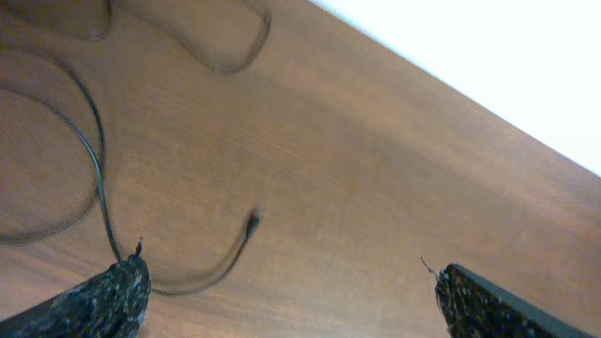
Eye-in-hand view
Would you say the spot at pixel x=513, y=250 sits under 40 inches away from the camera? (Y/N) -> Y
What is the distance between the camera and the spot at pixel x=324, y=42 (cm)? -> 40.7 centimetres
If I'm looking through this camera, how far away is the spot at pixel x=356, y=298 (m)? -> 0.342 metres
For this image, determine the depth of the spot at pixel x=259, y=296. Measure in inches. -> 11.9 inches
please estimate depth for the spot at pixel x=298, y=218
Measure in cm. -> 33.7 centimetres
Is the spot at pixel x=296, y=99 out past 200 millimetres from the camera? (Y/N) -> Y
